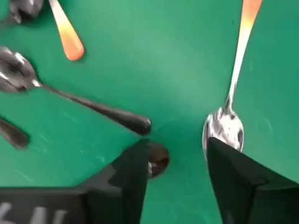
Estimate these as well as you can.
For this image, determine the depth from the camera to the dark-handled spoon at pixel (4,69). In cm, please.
The depth is 18.2 cm.

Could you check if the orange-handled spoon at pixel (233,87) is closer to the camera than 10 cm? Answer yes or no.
no

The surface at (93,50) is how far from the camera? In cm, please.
I'd estimate 19.4 cm.

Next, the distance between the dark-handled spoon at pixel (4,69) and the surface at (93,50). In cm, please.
Roughly 7.9 cm.

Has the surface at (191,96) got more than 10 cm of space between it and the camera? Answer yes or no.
yes

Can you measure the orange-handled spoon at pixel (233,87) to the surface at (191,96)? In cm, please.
It's about 3.9 cm.

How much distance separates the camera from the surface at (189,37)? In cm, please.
Around 18.4 cm.

